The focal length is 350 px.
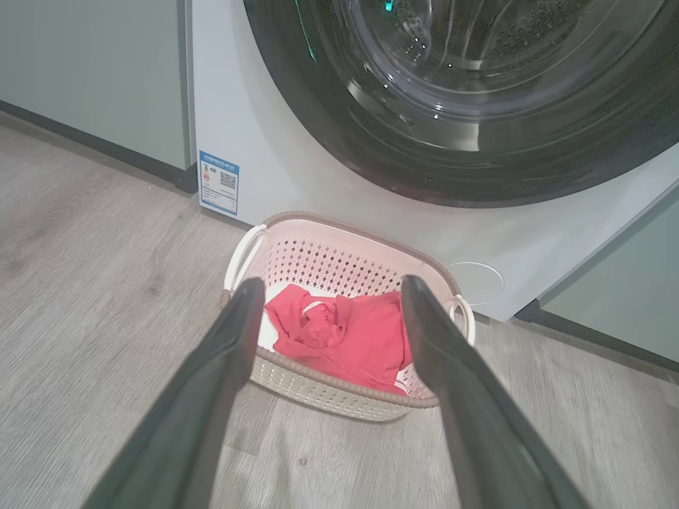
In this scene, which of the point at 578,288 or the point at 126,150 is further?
the point at 126,150

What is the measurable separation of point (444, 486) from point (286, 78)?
571 mm

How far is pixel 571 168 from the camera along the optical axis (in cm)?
37.9

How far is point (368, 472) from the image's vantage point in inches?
17.70

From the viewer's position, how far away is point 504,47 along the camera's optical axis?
39.0cm

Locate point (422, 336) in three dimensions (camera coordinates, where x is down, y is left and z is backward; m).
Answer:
(0.020, -0.020, -0.083)

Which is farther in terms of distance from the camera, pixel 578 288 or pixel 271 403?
pixel 578 288

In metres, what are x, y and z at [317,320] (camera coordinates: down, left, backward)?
(0.087, 0.028, -0.456)

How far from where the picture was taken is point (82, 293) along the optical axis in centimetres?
52.0

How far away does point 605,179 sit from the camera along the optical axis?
38.0 centimetres

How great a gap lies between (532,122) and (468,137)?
6.8cm

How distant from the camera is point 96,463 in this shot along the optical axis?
0.384 m

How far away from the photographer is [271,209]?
0.606 metres

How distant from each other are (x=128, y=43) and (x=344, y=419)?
609mm

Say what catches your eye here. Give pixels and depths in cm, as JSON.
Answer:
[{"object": "white washing machine", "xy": [259, 120], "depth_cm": 49.4}, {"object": "clothes", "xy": [344, 336], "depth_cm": 40.5}, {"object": "washing machine door", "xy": [386, 158], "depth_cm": 43.5}, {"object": "basket", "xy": [344, 221], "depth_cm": 57.6}]

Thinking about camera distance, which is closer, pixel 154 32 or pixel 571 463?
pixel 154 32

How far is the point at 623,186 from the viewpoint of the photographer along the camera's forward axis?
1.371 ft

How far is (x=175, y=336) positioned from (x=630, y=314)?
2.470ft
